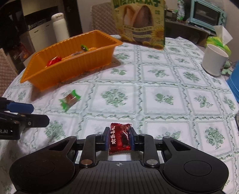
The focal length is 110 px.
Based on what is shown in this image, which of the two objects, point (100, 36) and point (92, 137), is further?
point (100, 36)

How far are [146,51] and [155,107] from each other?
9.50 inches

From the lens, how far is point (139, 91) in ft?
0.747

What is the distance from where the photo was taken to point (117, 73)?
0.270m

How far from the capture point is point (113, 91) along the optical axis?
0.758 ft

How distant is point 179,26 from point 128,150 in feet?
4.677

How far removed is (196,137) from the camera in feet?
0.502

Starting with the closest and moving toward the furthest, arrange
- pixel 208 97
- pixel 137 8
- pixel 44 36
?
pixel 208 97
pixel 137 8
pixel 44 36

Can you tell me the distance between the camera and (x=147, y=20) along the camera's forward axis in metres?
0.293

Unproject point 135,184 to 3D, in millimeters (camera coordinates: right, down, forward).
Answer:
(7, 37, 41)

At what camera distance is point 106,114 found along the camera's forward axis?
0.648 ft

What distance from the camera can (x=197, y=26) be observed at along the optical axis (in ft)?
2.149

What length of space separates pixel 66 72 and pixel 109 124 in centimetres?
17.6

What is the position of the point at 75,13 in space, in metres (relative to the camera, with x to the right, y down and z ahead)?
(-1.157, -2.343, 2.020)

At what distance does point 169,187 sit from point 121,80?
23.6cm

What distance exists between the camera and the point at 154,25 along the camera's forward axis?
0.298m

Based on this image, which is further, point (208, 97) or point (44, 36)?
point (44, 36)

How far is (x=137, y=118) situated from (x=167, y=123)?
0.176 feet

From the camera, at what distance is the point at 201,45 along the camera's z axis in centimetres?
78.9

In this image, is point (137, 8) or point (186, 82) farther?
point (137, 8)

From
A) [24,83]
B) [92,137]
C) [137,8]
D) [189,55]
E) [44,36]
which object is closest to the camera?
[92,137]

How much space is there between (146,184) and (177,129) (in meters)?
0.154

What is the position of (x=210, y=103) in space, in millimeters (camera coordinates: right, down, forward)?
(210, 1, 195)
